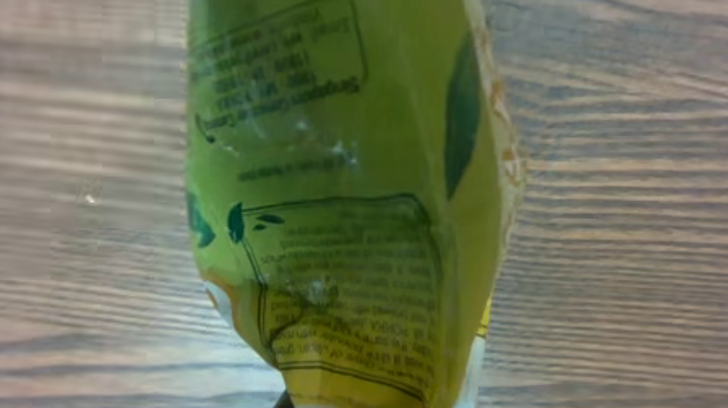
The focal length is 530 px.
### Which has the larger distance to the camera, the point at <607, 97> or the point at <112, 378>? Answer in a sentence.
Comparing the point at <607, 97> with the point at <112, 378>, the object at greater depth is the point at <112, 378>.

### nearer the camera? the point at <685, 93> or the point at <638, 394>
Answer in a sentence.
In the comparison between the point at <685, 93> and the point at <638, 394>, the closer to the camera is the point at <685, 93>.

### The point at <607, 97> to the point at <685, 93>, how far? Answer in a sentence.
The straight-line distance between the point at <607, 97> and the point at <685, 93> is 2.0 centimetres.

### I need to know: is the point at <594, 358> over 23 centimetres from the camera? Answer yes or no.
No

### Range to the point at <4, 321>? Answer in a sentence.
Along the camera's viewing axis, the point at <4, 321> is 16.6 centimetres out.

